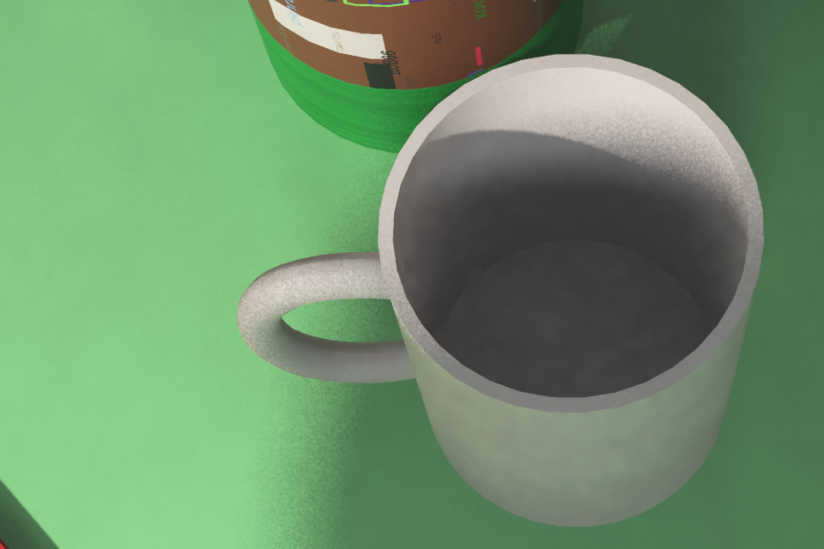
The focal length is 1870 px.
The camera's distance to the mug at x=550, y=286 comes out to 47.6 cm.
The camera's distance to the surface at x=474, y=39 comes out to 44.1 cm.
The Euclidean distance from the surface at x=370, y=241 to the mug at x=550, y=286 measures 4.9 cm.
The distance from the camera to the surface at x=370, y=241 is 48.9 cm.
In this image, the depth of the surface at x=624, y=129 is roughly 40.9 cm.
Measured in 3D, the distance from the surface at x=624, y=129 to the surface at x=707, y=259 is 4.5 cm.
